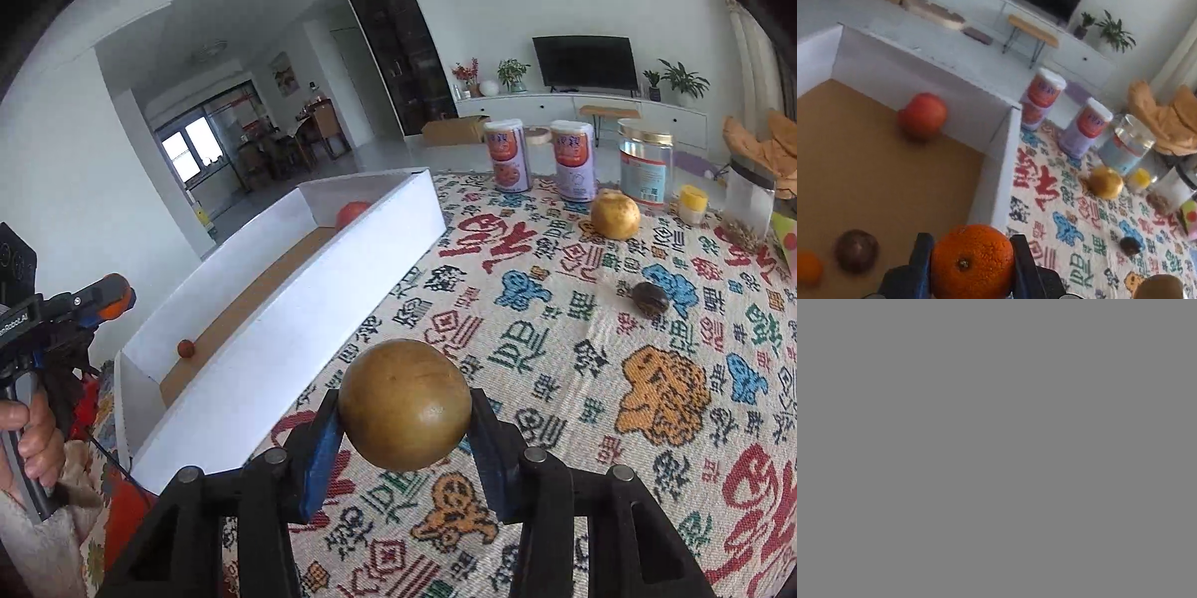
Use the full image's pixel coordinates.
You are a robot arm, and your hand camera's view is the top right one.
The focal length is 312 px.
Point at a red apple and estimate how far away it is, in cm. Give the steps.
Pixel: (922, 116)
Edge pixels: (904, 137), (942, 100)
Size in pixels = √((942 − 904)² + (137 − 100)²) = 53 px
Real size ≈ 7.4 cm
Depth = focal length × real size ÷ size in pixels = 312 × 7.4 ÷ 53 = 43.6 cm
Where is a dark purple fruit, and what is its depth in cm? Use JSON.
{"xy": [857, 250], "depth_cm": 26.3}
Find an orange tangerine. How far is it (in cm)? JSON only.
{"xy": [972, 268], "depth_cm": 10.0}
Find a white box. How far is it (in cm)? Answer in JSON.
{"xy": [1003, 161], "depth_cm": 33.5}
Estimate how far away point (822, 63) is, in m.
0.409
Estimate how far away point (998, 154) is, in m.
0.376
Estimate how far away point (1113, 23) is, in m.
2.468
